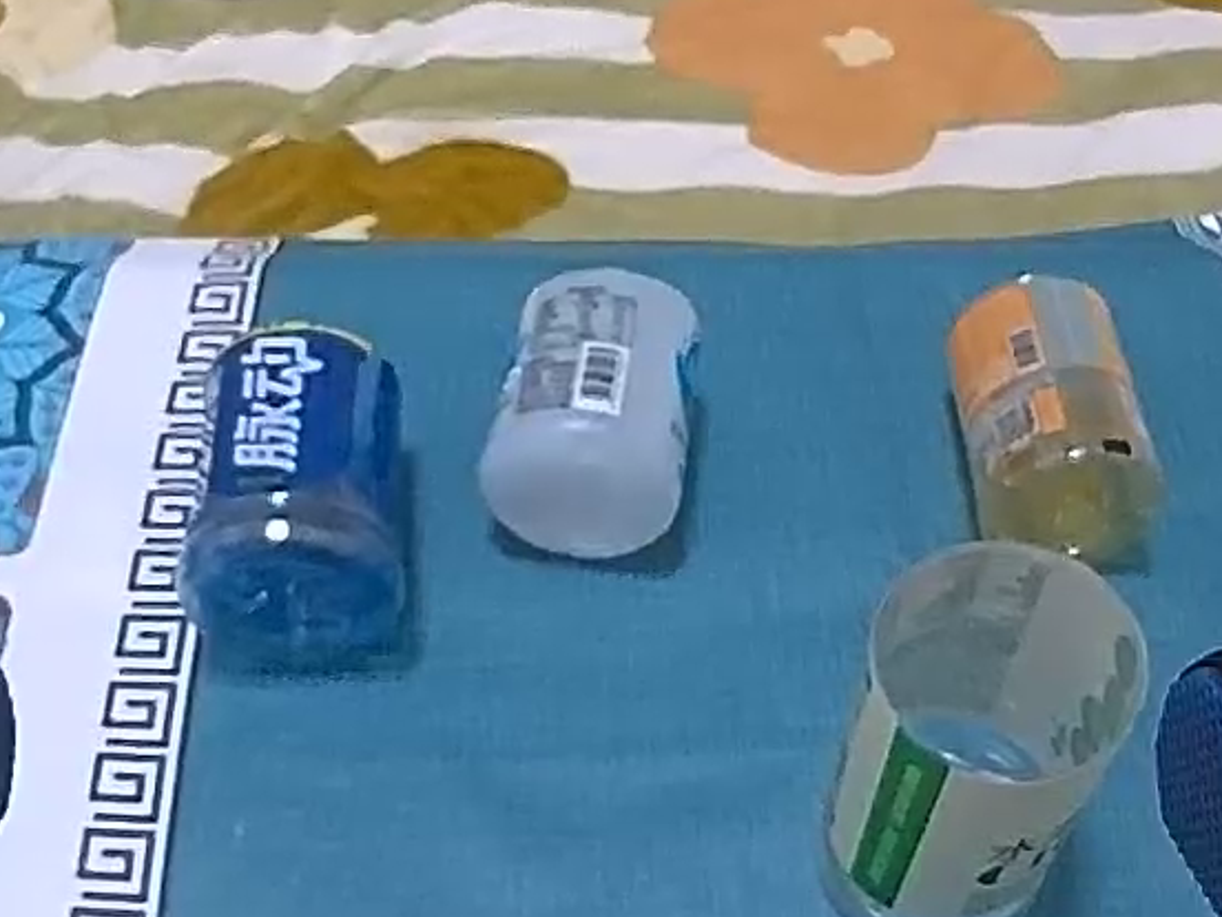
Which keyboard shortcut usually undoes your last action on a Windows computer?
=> Ctrl + Z
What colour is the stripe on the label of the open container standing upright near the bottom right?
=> The stripe on its label is green.
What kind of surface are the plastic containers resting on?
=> They are resting on a blue-green cloth with a white patterned border on the left.
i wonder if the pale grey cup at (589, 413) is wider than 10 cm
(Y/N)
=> N
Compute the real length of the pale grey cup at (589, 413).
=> close to 9.1 cm
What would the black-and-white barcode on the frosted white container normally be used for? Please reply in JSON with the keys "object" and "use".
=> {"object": "barcode", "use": "being scanned to identify the product, such as at a shop checkout"}
